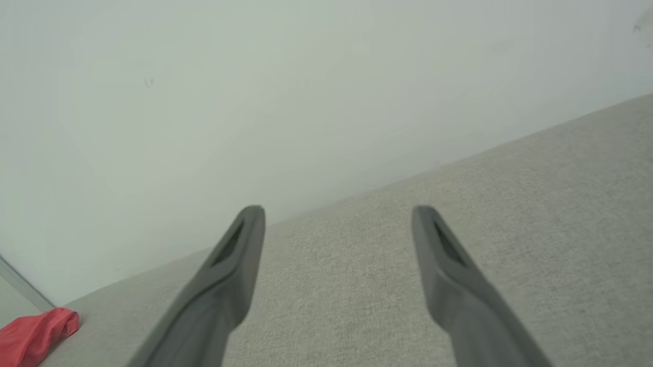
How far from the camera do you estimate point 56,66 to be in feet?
2.166

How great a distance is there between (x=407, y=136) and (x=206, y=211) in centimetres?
43.2

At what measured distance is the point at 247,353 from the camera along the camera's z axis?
0.304 meters

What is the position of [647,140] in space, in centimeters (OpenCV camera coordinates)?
(29.2, -3.9, 32.1)

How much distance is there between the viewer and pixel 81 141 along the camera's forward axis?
726 mm

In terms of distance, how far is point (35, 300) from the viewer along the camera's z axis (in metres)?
0.947

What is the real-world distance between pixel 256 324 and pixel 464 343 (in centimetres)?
29.2

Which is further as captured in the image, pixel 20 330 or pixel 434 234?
pixel 20 330

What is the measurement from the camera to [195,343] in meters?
0.068

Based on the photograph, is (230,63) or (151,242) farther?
(151,242)

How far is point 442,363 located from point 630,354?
0.100 m

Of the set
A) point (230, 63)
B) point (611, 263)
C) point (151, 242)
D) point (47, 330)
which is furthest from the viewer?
point (151, 242)

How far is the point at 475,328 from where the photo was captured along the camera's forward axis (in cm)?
6.8

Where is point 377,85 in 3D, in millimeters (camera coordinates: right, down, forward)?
(83, -160, 605)

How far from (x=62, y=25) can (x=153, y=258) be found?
0.498 m

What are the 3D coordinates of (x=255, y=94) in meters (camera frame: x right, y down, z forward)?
(-0.121, -0.153, 0.637)

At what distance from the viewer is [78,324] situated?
51.5 cm

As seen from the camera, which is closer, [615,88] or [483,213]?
[483,213]

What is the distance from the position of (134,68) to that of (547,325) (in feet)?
2.281

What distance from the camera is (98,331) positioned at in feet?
1.539

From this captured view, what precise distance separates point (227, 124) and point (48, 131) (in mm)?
373

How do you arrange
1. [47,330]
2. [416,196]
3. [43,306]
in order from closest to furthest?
1. [416,196]
2. [47,330]
3. [43,306]

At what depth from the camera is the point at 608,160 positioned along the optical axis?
0.320 metres
